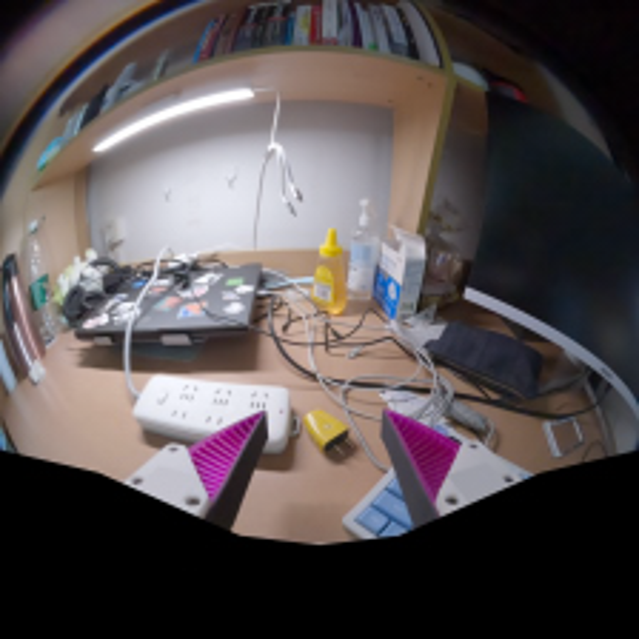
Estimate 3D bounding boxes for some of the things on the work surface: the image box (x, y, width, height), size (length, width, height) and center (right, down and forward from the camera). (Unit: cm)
1. yellow plug adapter: [302, 411, 46, 40], [4.0, 3.0, 2.2], [0.5, 11.2, 23.5] cm

